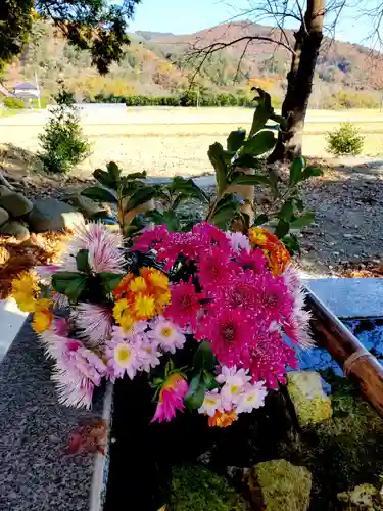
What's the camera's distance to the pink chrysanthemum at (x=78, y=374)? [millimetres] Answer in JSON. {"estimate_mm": 1141}
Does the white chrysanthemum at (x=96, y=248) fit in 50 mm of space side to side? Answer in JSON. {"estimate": false}
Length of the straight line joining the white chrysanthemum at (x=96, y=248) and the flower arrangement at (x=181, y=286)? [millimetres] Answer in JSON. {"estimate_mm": 157}
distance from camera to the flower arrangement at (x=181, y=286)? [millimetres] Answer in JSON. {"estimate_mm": 1120}
